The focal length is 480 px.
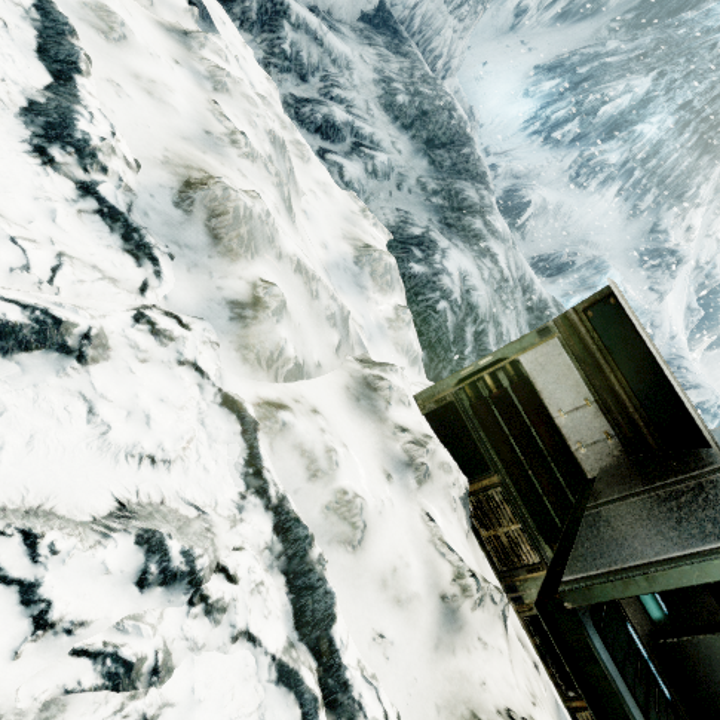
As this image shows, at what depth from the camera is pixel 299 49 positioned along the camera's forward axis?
13.0 m

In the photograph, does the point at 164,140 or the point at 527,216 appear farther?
the point at 527,216

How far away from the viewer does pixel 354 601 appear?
15.6ft

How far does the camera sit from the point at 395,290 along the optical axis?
1074 cm

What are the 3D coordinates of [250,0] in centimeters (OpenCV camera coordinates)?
(-283, -899, 1228)

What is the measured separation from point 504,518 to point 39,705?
690cm

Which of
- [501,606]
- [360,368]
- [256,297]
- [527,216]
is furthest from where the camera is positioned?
[527,216]

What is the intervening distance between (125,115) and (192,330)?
317 cm

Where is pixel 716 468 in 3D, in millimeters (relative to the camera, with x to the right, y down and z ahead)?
(3488, 1093, 4975)

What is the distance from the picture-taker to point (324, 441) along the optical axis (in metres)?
5.45

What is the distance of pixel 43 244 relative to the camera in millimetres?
3670

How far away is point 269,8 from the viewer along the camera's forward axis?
504 inches

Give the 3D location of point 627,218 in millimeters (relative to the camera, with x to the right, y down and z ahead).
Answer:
(15508, -8160, 29990)

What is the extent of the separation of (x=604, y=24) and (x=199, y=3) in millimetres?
30303

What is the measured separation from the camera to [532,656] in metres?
7.96

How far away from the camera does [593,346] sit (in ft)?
21.8

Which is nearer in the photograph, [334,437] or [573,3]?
[334,437]

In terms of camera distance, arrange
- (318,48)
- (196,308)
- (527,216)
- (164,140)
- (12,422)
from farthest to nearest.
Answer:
(527,216), (318,48), (164,140), (196,308), (12,422)

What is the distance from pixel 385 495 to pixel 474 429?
7.99ft

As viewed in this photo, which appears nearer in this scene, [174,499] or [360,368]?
[174,499]

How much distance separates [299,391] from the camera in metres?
5.96

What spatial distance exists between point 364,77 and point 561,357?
39.7 feet

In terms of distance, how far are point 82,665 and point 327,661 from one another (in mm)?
2307
